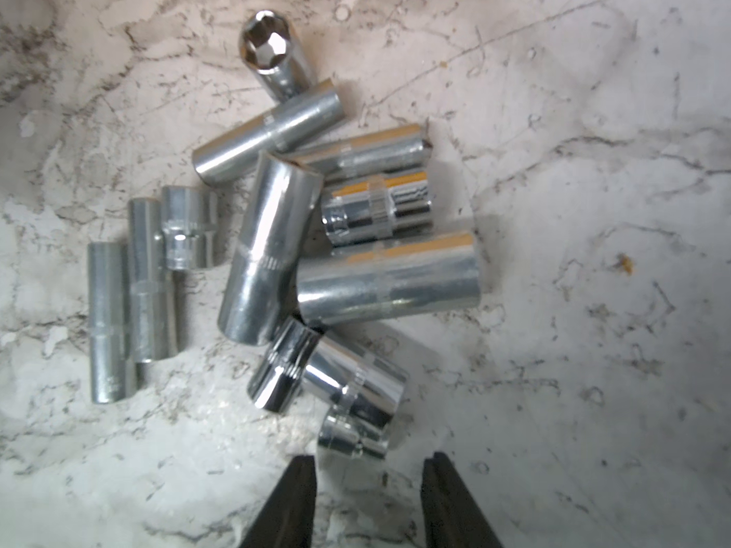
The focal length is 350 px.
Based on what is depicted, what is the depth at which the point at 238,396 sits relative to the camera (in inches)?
4.41

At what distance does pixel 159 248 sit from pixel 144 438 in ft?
0.195

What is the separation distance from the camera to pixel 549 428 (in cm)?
9.8

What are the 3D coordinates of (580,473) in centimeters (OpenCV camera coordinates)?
(6.0, 5.2, 9.6)

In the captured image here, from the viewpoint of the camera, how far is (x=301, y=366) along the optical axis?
0.321ft

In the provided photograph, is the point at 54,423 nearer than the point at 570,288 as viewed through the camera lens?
No

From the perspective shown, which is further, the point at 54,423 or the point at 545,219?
the point at 54,423

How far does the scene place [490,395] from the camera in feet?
0.331

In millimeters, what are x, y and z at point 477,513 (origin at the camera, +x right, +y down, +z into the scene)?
(24, 47, 72)

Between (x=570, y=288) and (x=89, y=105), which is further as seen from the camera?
(x=89, y=105)

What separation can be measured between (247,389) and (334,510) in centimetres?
4.4

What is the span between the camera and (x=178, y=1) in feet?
0.404

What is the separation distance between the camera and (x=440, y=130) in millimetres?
108

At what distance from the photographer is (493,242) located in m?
0.103

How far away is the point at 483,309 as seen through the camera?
10.3 cm

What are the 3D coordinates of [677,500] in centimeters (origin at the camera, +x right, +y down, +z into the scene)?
(8.4, 5.7, 9.2)

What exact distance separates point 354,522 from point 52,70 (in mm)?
180

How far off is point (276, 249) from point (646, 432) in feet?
0.369

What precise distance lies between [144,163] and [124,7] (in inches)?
2.10

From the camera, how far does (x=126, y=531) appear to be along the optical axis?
0.378 ft

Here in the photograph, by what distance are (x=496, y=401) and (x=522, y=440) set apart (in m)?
0.012
